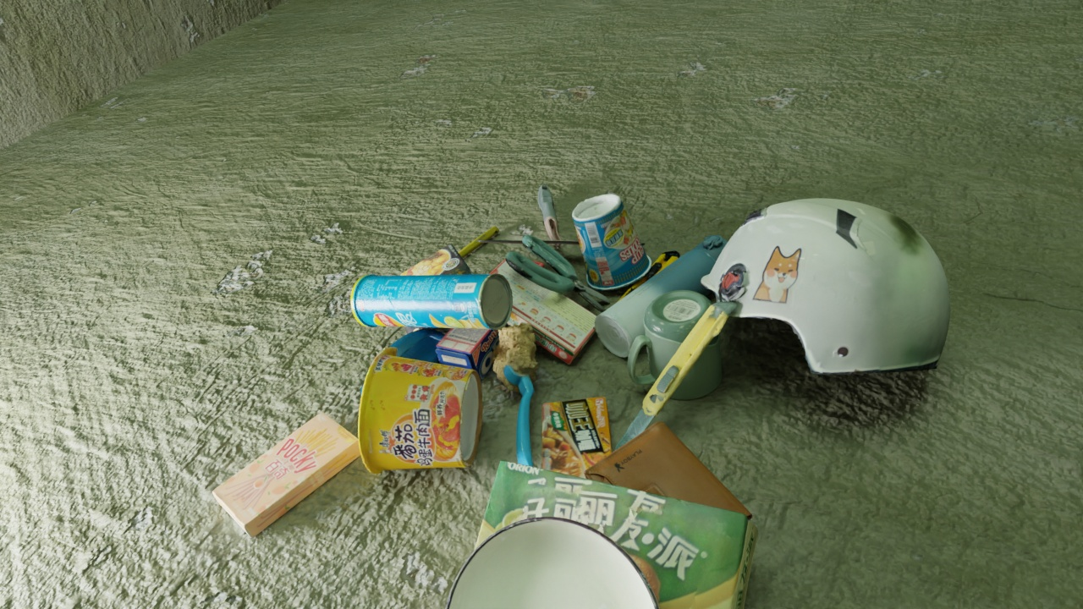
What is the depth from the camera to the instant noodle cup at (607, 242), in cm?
108.8
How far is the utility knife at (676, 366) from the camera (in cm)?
83.2
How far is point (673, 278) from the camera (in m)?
0.974
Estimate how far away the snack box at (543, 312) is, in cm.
101.0
